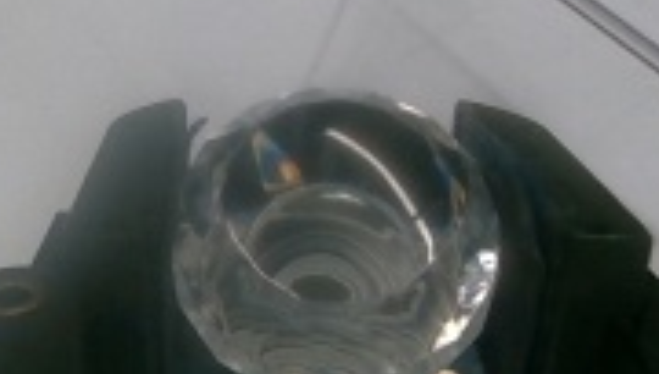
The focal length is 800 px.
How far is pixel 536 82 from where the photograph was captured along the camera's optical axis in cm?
26.6

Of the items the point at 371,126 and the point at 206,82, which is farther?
the point at 206,82

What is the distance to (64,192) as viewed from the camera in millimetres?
229

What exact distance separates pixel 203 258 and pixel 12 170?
16.9 cm

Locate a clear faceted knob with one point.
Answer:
(331, 240)

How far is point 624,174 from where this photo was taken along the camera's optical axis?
0.814ft

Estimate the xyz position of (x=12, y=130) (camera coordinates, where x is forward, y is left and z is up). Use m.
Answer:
(0.239, 0.099, 0.018)

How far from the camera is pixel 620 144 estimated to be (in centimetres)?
25.5

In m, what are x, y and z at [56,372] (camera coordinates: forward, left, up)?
(0.061, 0.021, -0.014)

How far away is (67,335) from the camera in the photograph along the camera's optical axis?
6.5 cm

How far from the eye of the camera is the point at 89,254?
0.074 m

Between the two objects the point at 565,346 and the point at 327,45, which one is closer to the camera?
the point at 565,346

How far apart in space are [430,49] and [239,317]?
20.2cm

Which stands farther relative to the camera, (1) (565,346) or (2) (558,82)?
(2) (558,82)

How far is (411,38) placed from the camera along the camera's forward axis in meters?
0.273

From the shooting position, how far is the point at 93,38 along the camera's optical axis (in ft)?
0.861

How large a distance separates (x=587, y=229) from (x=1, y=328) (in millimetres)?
54
